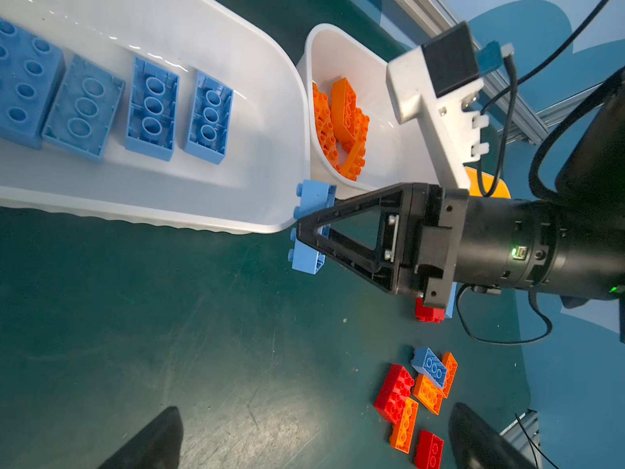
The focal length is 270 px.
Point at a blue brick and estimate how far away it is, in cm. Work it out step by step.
Location: (80, 120)
Edge pixels: (69, 151), (101, 69)
Size in the image = sqrt((101 - 69)^2 + (151 - 69)^2) = 88 px
Actual size: about 6.2 cm
Depth = focal length * actual size / size in the image = 270 * 6.2 / 88 = 19.0 cm
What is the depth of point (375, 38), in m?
0.44
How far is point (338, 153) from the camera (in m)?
0.32
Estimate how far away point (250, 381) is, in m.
0.25
